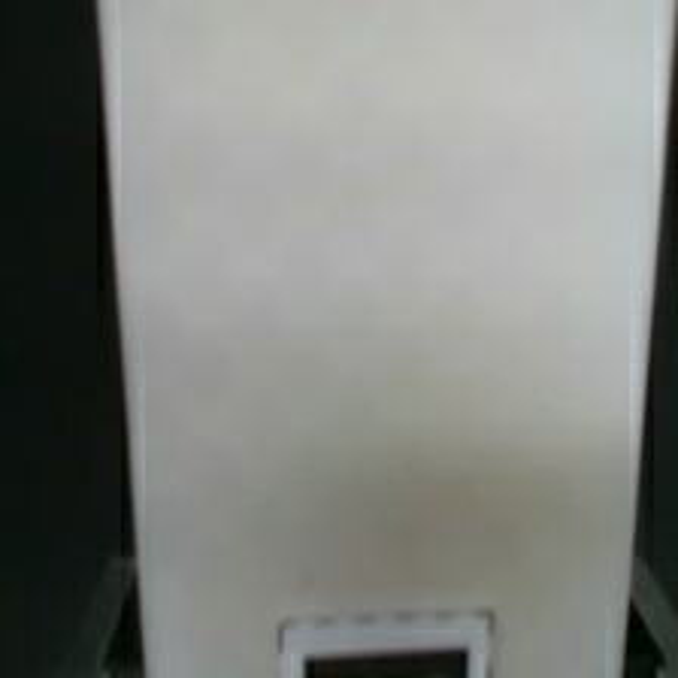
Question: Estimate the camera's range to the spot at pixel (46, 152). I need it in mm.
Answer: Roughly 204 millimeters.

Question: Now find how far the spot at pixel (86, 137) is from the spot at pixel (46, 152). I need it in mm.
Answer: About 18 millimeters.

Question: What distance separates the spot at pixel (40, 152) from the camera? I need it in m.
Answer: Looks like 0.204 meters.

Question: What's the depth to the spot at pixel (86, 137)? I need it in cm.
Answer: 20.2 centimeters or so.

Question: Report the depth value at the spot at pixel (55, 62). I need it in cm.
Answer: That's 19.9 centimeters.

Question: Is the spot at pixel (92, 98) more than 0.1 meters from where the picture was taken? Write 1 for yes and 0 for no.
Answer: 1

